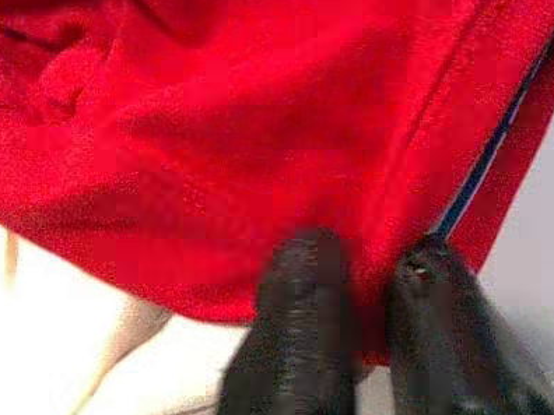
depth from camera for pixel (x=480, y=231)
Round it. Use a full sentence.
The distance between the camera and pixel (x=480, y=231) comes out to 11 centimetres.
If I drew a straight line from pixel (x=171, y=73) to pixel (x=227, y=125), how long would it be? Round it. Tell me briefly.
Straight-line distance, pixel (x=171, y=73) to pixel (x=227, y=125): 3 centimetres.
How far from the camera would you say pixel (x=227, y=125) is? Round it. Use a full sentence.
From the viewpoint of this photo, pixel (x=227, y=125) is 11 centimetres away.
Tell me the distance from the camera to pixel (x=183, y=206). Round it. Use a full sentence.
Pixel (x=183, y=206) lies at roughly 11 centimetres from the camera.
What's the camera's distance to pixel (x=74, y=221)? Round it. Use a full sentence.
From where the picture was taken, pixel (x=74, y=221) is about 12 centimetres away.
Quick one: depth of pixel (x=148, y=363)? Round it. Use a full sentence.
The estimated depth of pixel (x=148, y=363) from the camera is 15 centimetres.
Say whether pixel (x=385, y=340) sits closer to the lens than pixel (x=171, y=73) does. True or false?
True
